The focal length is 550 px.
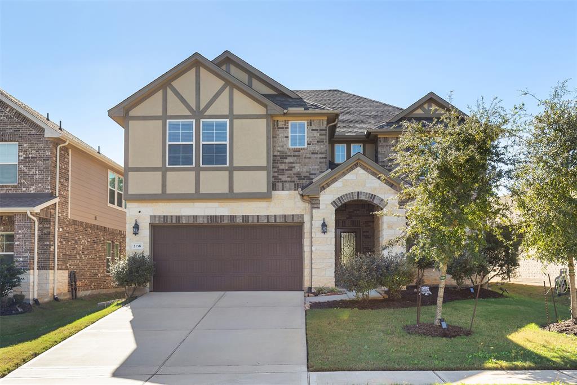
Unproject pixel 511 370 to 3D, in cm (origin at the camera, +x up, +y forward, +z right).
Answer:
(-288, 892, 362)

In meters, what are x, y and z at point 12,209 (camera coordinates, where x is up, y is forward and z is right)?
(-0.51, 16.72, -8.38)

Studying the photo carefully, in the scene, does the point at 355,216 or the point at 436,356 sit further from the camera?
the point at 355,216

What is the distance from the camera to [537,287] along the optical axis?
19.0m

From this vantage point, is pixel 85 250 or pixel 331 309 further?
pixel 85 250

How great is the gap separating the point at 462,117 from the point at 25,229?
13.4 m

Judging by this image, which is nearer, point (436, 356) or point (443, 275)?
point (436, 356)

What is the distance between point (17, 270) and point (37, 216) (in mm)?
2122

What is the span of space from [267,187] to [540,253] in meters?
8.18

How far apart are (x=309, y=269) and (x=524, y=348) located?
7.65 m

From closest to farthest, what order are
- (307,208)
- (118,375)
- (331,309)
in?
1. (118,375)
2. (331,309)
3. (307,208)

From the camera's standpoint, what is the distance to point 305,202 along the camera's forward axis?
56.6ft

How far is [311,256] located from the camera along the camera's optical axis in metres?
16.6

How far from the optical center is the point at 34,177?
58.9 feet

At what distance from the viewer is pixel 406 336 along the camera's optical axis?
1087cm

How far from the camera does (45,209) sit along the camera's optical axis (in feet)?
57.6

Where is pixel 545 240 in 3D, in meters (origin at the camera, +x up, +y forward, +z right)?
(-1.02, 11.64, 5.43)

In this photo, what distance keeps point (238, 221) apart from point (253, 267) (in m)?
1.53

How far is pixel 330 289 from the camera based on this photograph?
53.6ft

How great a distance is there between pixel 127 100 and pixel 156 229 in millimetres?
4167

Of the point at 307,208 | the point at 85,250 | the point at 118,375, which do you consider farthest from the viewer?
the point at 85,250

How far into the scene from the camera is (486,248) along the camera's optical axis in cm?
1659

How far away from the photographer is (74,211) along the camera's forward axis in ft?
64.2
